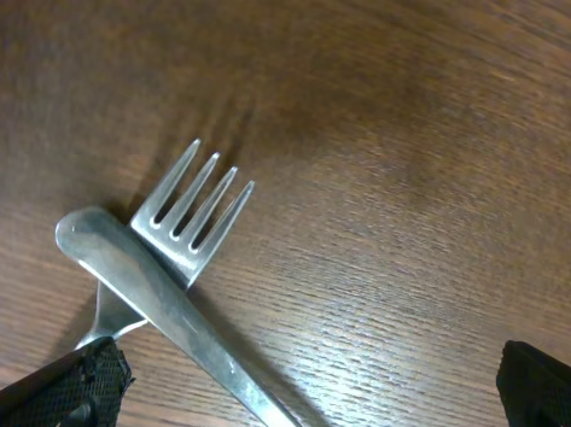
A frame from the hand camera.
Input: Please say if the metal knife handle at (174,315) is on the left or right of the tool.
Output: Going by the photo, left.
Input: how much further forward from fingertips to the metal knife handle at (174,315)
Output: 1.1 inches along the approach axis.
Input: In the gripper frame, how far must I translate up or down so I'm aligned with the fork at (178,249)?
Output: I'd say 0.4 inches up.
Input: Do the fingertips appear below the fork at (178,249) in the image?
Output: Yes.
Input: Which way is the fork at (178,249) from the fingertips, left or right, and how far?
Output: 1.6 inches to the left, roughly.
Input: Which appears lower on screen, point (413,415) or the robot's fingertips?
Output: Point (413,415) is lower in the photo.
